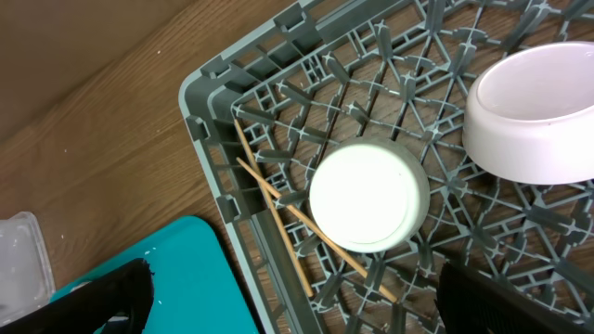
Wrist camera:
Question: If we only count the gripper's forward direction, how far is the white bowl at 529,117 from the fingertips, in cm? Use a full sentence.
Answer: Measured along the approach axis, the fingertips are short of the white bowl at 529,117 by 13.2 centimeters.

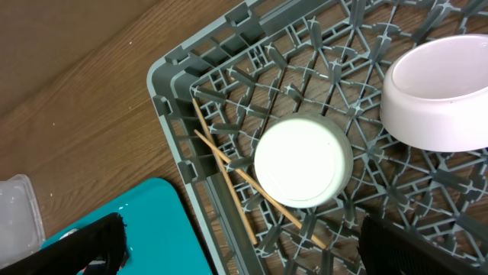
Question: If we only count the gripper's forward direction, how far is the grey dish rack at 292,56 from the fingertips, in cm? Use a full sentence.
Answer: Measured along the approach axis, the fingertips are short of the grey dish rack at 292,56 by 30.3 centimeters.

